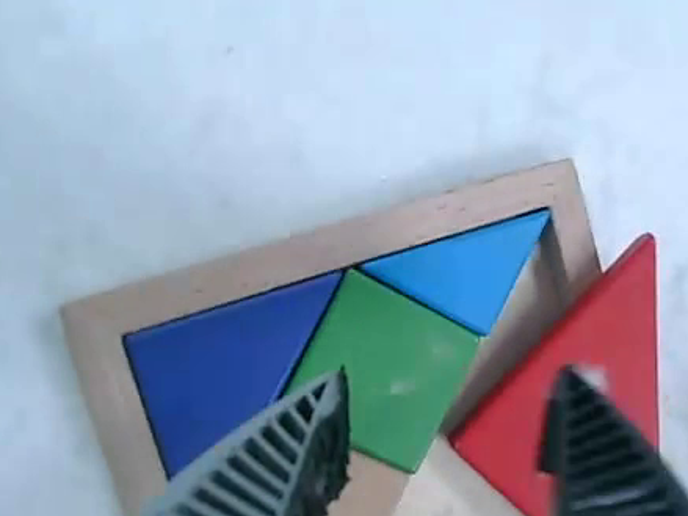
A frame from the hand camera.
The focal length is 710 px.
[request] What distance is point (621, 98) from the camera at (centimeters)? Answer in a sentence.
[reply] Point (621, 98) is at a depth of 18.2 centimeters.
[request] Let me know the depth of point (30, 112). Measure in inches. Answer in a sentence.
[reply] Seen from the camera, point (30, 112) lies at a depth of 6.2 inches.
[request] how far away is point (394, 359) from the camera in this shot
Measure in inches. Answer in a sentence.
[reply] From the lens, point (394, 359) is about 6.2 inches away.
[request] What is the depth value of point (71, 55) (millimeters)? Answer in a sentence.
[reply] Along the camera's viewing axis, point (71, 55) is 159 millimeters out.
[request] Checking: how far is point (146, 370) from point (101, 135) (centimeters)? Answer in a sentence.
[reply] The real-world distance between point (146, 370) and point (101, 135) is approximately 5.2 centimeters.
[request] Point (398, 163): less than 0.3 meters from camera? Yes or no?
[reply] yes
